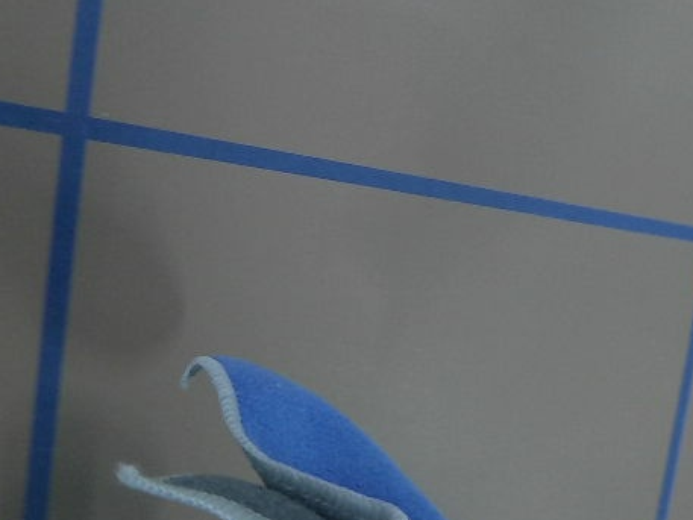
<question>Between pixel (226, 285) and pixel (50, 449), what's the distance, in cm?</question>
<answer>10.7 cm.</answer>
<question>depth of pixel (351, 179)
(in cm)</question>
<answer>35.8 cm.</answer>
<question>Let me know how far beyond pixel (225, 97) pixel (466, 376) sits along the viewing direction. (in cm)</question>
<answer>6.9 cm.</answer>
<question>Tell me the distance from the viewpoint to pixel (50, 449). (in cm)</question>
<answer>32.2 cm.</answer>
<question>Seen from the camera, which is farther off, pixel (422, 488) or pixel (62, 444)?</question>
<answer>Pixel (422, 488).</answer>
<question>So how far away from us is pixel (226, 285) in this picture, in cm?</question>
<answer>34.2 cm.</answer>
